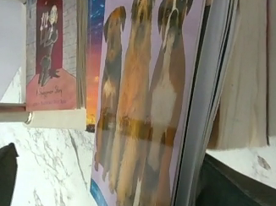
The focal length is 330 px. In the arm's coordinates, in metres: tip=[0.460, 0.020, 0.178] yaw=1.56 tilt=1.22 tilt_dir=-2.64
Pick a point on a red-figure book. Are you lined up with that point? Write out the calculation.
Red-figure book: at (49, 32)
Where the gripper would land if it went straight down: (274, 146)
Offset right in the image ≈ -0.203 m
Offset up in the image ≈ 0.127 m
Image right, in the arm's axes = (cos(yaw), sin(yaw)) = (cos(1.56), sin(1.56)) = (0.011, 1.000)
Image up, in the arm's axes = (-sin(yaw), cos(yaw)) = (-1.000, 0.011)
Move = offset right × image right + offset up × image up = -0.203 × (0.011, 1.000) + 0.127 × (-1.000, 0.011) = (-0.129, -0.202) m
Goal = tip + move = (0.460, 0.020) + (-0.129, -0.202) = (0.331, -0.182) m
Length of the move = √((-0.129)² + (-0.202)²) = 0.240 m
Lined up (within 0.02 m)? 0.240 ≥ 0.02, so no
